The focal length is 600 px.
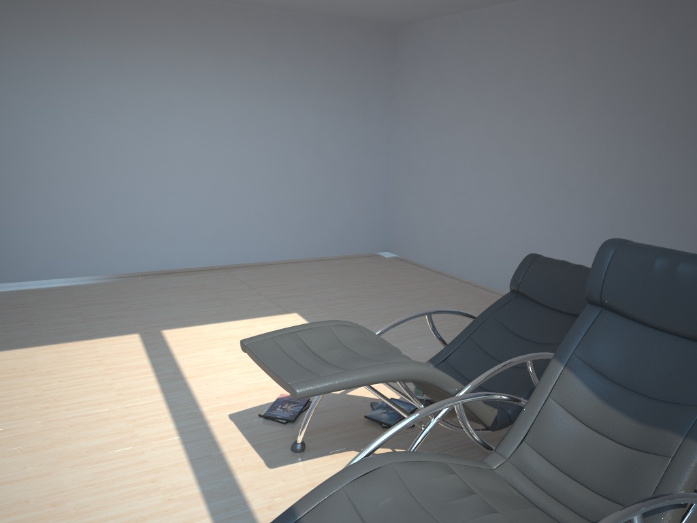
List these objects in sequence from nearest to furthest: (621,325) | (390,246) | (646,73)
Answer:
1. (621,325)
2. (646,73)
3. (390,246)

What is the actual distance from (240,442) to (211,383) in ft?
2.64

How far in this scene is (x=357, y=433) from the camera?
337cm

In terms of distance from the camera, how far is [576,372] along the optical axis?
2371mm

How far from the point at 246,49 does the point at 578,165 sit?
148 inches

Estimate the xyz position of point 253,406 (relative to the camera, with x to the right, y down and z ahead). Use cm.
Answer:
(-57, 88, 365)

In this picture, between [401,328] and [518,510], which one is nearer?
[518,510]

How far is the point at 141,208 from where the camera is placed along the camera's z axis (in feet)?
21.3

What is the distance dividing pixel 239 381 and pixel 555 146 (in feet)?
11.9

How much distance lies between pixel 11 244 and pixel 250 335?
9.32 feet

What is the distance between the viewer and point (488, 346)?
11.1ft

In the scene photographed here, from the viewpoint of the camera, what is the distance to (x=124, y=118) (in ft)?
20.4

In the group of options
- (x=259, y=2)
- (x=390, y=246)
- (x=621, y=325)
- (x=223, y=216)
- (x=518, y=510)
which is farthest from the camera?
(x=390, y=246)

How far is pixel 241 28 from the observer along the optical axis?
6.64 m

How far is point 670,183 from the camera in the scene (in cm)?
468

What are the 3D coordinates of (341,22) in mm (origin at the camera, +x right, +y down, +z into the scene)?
(-85, -2850, 7211)

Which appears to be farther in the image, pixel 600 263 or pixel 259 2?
pixel 259 2

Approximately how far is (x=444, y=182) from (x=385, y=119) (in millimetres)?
1329

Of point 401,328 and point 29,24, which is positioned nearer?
point 401,328

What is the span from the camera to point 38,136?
5874 millimetres

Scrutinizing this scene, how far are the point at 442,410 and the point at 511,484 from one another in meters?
0.43

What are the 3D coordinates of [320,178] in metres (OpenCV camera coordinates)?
(-0.34, -1.03, 7.50)

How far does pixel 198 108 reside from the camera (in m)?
6.58
